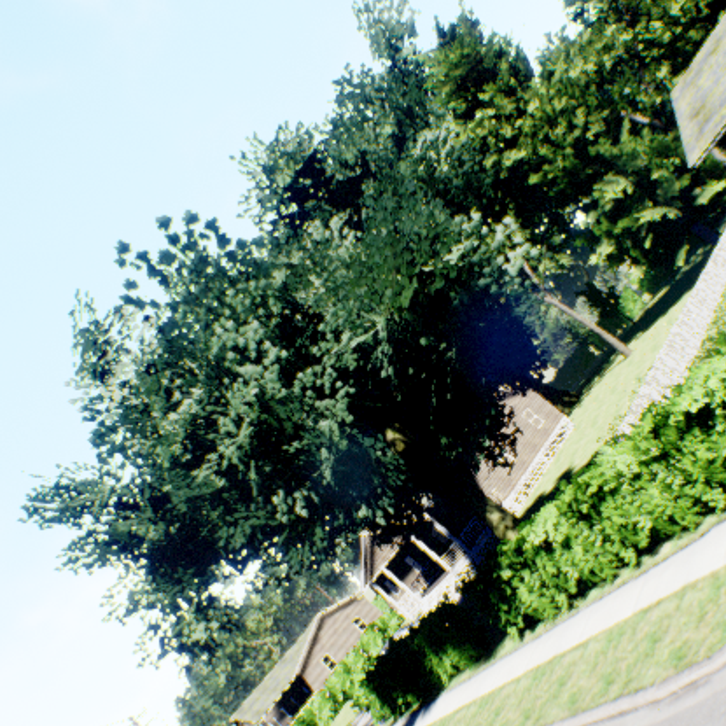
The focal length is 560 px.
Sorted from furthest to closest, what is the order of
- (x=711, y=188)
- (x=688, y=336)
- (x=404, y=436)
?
(x=711, y=188) > (x=688, y=336) > (x=404, y=436)

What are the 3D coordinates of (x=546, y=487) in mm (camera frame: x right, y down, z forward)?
(10407, 7053, 30208)

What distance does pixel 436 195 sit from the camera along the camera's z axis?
140 ft

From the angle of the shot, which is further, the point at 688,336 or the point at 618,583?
the point at 688,336

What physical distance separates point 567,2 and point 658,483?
53.6m

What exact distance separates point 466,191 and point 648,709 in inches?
1594

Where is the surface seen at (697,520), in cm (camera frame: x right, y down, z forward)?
(621, 293, 961)

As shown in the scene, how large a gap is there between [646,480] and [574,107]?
34599 millimetres

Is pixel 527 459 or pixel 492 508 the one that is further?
pixel 527 459

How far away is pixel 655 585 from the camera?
936cm

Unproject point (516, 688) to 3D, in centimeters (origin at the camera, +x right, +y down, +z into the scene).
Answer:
(347, 734, 1171)

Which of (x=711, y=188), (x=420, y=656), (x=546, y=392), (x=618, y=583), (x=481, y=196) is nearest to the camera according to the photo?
(x=618, y=583)

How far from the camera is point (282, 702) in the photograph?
5933 cm

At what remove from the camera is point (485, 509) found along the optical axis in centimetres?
1533

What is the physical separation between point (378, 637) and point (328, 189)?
139ft

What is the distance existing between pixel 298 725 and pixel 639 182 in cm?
4619

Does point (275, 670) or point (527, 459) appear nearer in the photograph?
point (527, 459)

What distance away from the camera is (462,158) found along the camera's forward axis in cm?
4296

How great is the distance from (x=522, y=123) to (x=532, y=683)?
37795mm

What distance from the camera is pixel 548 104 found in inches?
1558

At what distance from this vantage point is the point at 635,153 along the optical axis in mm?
34817

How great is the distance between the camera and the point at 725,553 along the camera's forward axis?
8.00 metres

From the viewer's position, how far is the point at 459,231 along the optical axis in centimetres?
989
